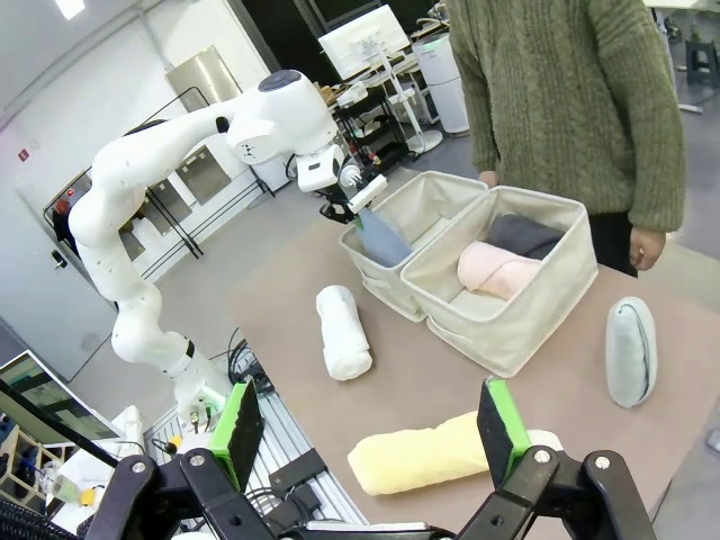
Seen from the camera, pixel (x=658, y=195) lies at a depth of 52.1cm.
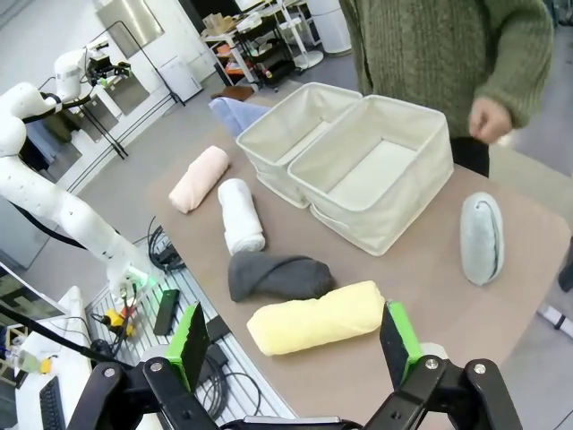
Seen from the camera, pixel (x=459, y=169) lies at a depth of 64.3cm.
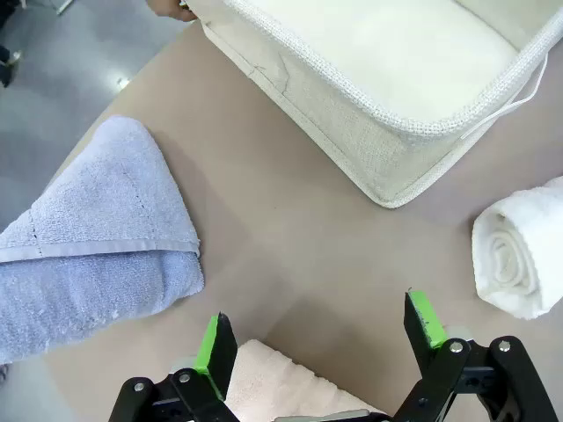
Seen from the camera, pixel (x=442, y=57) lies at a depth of 23.0cm.
